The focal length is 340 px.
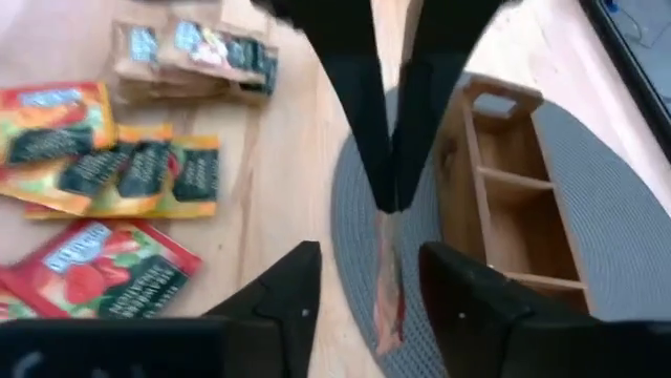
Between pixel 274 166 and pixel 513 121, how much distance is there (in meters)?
0.22

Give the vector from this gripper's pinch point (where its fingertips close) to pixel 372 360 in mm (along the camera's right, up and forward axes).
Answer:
(11, -87, 103)

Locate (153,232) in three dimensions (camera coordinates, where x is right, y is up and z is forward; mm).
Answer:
(-114, -26, 210)

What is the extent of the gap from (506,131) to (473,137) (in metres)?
0.08

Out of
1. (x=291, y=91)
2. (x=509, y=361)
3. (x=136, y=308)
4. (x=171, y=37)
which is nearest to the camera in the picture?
(x=509, y=361)

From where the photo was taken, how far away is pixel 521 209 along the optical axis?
0.919 ft

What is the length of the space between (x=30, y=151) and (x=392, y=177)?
21.8 centimetres

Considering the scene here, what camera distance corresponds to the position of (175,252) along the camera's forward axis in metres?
0.21

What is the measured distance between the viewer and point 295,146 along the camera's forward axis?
27.0 centimetres

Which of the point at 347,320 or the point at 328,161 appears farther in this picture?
the point at 328,161

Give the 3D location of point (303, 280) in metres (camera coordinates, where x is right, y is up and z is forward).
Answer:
(-0.008, -0.020, 0.076)

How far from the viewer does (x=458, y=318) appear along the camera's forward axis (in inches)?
3.09

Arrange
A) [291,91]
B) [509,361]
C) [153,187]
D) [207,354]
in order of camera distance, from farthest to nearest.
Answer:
[291,91], [153,187], [509,361], [207,354]

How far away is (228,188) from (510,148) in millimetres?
247

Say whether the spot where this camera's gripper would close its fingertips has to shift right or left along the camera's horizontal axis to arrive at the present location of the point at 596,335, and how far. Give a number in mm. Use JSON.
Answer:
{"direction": "right", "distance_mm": 22}

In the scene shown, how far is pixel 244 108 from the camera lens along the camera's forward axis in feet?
0.90

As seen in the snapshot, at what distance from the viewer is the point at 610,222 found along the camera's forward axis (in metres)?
0.33

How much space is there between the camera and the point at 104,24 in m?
0.27

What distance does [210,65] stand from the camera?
24.6cm

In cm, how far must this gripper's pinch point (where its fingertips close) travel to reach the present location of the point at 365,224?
14.6

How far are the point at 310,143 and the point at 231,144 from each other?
6.2 centimetres

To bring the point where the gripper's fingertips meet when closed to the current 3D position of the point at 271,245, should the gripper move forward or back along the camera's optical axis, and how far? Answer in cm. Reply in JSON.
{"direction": "forward", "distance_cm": 11.9}

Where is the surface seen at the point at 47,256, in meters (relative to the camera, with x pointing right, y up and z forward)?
(-0.159, -0.036, 0.184)

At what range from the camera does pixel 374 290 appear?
0.23 meters

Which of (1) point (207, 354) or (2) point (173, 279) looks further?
(2) point (173, 279)

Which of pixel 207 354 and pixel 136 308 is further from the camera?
pixel 136 308

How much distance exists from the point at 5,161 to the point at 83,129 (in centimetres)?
4.1
